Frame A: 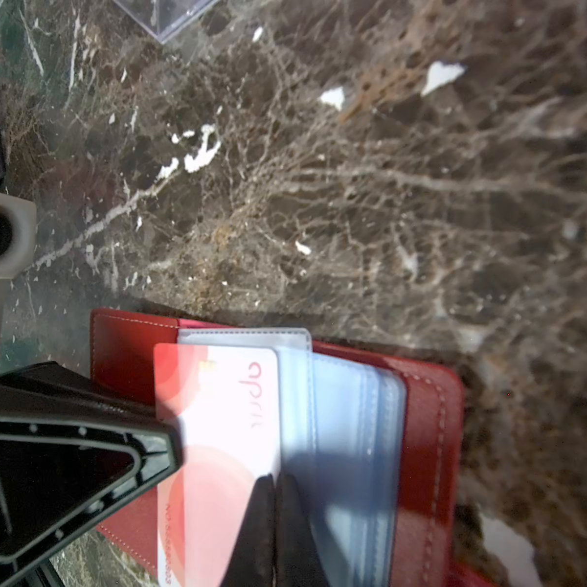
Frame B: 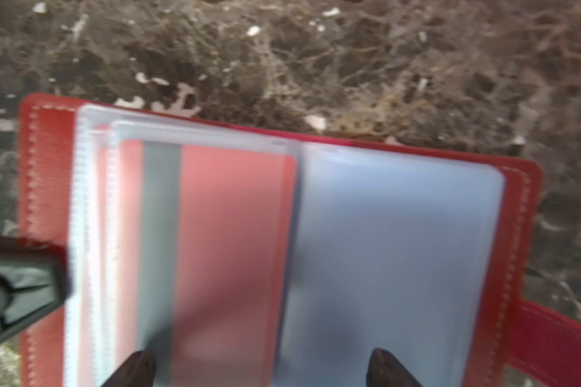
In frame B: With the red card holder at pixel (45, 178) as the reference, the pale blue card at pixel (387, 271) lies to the right in the picture.
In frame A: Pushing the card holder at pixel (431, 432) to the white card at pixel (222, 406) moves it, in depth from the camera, farther
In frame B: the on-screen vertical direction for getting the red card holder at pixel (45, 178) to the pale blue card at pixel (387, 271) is down
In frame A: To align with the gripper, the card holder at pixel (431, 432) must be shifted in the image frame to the left.
